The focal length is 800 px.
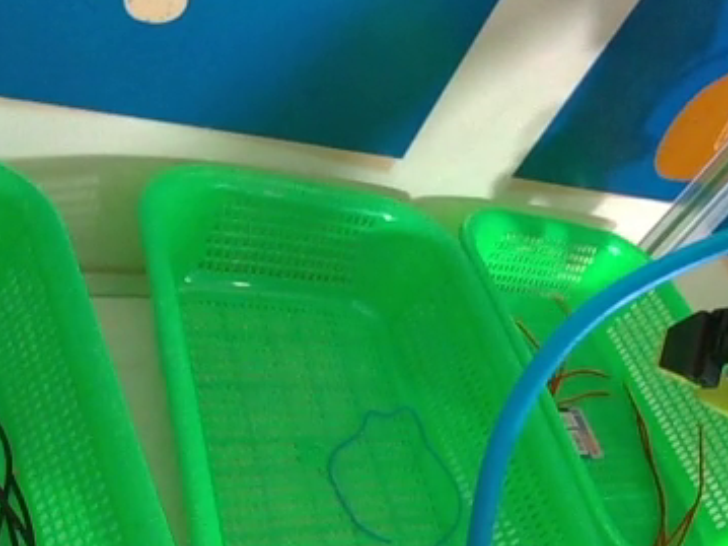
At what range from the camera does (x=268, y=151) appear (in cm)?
61.0

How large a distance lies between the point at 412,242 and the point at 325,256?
0.239ft

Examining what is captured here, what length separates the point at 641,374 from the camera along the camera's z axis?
79.1cm

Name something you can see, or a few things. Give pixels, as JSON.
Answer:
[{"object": "blue-grey cable", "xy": [621, 283]}]

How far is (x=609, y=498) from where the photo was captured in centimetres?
67.3

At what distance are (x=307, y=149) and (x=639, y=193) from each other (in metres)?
0.397

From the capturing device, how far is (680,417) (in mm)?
745

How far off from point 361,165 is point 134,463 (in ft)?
1.078

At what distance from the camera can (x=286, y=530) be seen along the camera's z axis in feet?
1.717

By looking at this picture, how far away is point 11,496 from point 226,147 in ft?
0.886

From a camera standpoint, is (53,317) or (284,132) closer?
(53,317)

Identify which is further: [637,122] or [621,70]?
[637,122]

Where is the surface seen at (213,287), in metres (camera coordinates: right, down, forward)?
(-0.115, 0.012, 0.640)

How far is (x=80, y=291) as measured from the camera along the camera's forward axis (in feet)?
1.529

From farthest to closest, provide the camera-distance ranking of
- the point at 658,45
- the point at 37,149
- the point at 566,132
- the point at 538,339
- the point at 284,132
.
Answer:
the point at 538,339 > the point at 566,132 > the point at 658,45 > the point at 284,132 > the point at 37,149

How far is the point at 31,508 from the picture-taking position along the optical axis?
17.90 inches

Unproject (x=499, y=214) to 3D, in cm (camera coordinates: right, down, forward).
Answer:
(12.6, -5.4, 73.1)

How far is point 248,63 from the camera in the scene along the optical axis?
0.547 meters
